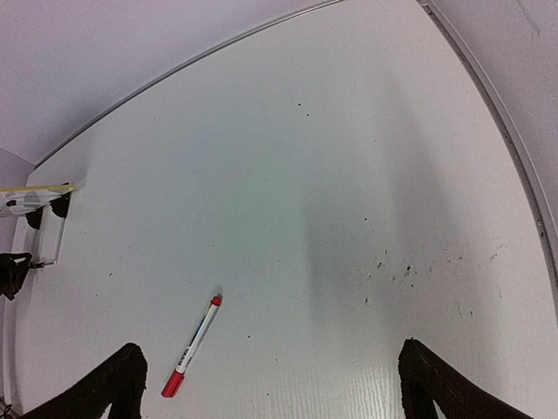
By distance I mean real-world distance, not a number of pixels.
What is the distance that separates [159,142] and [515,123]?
485mm

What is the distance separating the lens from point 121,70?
531mm

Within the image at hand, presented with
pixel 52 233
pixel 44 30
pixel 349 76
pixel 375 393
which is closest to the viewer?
pixel 375 393

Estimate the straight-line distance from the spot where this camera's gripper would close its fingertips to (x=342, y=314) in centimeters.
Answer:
17.5

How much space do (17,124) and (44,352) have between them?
0.602 meters

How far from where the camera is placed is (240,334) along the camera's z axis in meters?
0.286

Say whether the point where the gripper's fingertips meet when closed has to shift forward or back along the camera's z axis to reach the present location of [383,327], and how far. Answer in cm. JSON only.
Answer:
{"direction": "forward", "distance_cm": 13.9}

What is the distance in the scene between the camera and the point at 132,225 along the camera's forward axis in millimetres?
412

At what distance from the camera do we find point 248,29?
482 millimetres

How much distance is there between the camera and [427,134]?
0.889 ft

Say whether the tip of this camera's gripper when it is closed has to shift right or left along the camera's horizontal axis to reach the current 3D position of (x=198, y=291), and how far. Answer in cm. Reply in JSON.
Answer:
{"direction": "left", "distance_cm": 8.6}

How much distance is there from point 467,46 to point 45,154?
1063 millimetres

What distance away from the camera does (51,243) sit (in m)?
0.527

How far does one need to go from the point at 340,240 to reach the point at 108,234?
14.28 inches

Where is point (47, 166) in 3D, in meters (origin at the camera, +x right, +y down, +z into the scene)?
(-0.636, -0.123, 0.681)

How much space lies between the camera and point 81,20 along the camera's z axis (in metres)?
0.399

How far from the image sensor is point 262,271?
0.982 feet

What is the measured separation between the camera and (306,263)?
283 millimetres

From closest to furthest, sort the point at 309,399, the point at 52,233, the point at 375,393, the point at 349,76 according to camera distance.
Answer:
1. the point at 375,393
2. the point at 309,399
3. the point at 349,76
4. the point at 52,233

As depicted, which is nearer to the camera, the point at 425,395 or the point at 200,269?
the point at 425,395

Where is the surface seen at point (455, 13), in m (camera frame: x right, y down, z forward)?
(0.240, -0.257, 0.285)

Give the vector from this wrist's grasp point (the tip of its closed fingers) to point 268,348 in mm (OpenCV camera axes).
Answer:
(-7, 83, 176)

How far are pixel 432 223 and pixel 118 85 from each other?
651 mm

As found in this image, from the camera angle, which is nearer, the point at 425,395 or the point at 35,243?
the point at 425,395

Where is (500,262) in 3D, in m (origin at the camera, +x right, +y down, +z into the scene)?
(0.196, 0.045, 0.205)

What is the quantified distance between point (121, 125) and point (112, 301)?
1.128 feet

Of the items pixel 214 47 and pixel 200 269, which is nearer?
pixel 200 269
